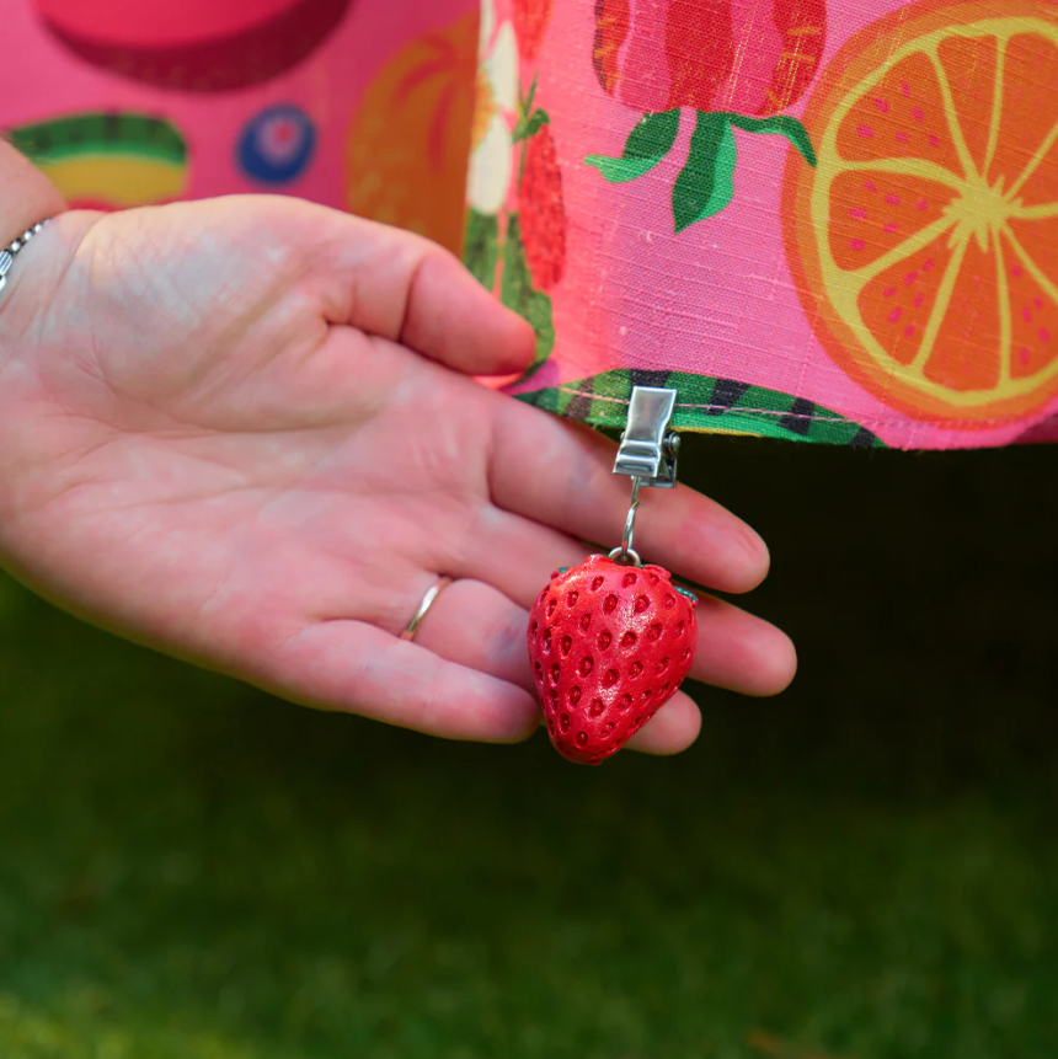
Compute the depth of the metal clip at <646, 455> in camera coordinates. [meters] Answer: 0.357 meters
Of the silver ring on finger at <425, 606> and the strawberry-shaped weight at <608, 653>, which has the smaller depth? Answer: The strawberry-shaped weight
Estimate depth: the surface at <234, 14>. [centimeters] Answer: 48.2 centimeters
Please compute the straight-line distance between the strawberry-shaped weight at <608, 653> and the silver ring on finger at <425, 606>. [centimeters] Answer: 6.7 centimeters
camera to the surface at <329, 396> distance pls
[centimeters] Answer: 40.4 centimeters
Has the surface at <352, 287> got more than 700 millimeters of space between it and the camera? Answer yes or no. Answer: No
